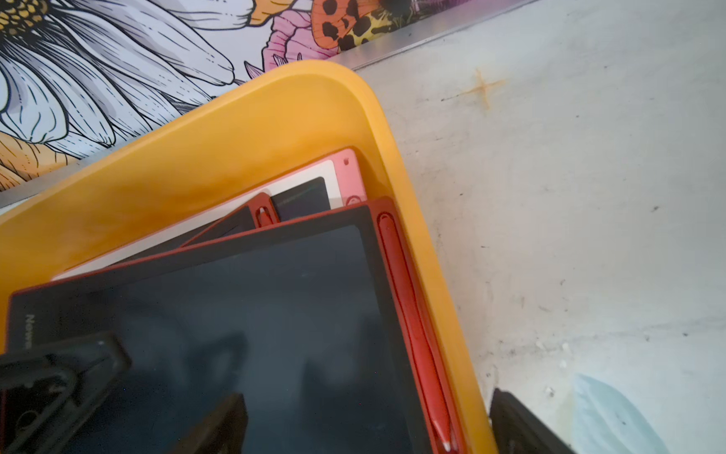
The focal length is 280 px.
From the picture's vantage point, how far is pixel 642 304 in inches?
5.67

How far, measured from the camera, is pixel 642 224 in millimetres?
154

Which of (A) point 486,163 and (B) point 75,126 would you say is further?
(B) point 75,126

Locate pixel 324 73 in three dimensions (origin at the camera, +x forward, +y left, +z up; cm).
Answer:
(15.5, 2.1, 7.5)

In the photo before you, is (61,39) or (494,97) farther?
(61,39)

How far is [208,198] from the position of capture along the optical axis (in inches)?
8.66

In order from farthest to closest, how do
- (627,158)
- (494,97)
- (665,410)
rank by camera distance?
(494,97)
(627,158)
(665,410)

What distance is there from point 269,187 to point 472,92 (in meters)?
0.160

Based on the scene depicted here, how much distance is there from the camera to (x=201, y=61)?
263mm

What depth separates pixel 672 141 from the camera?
0.161 m

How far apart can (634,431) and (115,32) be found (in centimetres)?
41.9

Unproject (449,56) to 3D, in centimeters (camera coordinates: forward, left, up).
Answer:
(21.8, -6.5, 11.9)

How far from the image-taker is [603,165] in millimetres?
167

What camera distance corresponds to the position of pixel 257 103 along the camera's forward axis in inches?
6.64

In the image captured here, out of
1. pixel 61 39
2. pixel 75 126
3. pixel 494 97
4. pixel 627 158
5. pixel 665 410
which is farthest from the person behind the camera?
pixel 75 126

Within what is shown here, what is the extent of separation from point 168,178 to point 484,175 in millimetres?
217

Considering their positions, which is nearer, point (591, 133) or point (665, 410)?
point (665, 410)

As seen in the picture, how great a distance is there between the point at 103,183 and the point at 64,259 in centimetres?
10.5

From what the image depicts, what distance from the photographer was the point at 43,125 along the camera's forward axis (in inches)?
11.78

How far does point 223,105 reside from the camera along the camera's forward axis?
166 millimetres

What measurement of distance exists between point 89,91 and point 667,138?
1.479 ft

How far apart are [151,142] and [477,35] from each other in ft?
0.773

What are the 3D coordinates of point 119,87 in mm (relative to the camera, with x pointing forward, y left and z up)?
(274, 228, 121)
